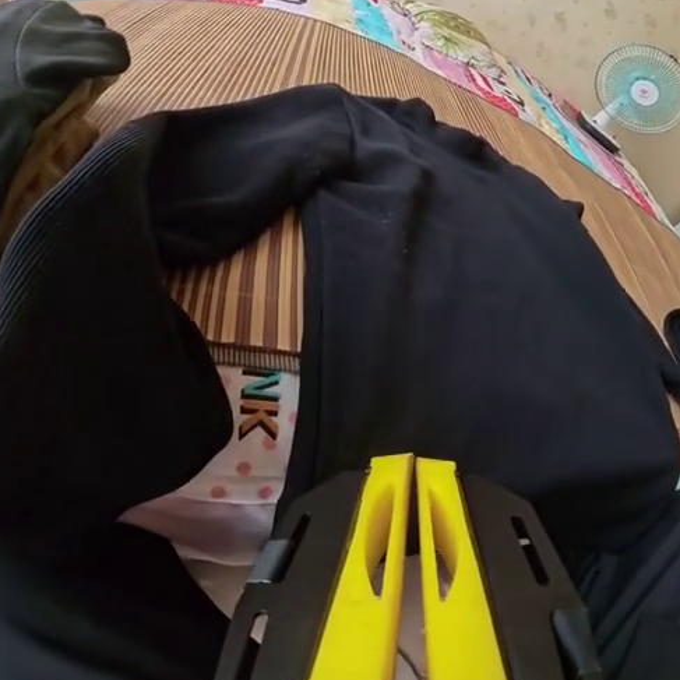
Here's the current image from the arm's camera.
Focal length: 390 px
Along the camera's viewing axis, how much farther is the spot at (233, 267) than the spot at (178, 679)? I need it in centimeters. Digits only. 13.9
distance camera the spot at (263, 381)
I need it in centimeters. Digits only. 24.2
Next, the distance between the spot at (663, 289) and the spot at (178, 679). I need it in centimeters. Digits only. 105.7
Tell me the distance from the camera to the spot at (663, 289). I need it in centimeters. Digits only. 73.0
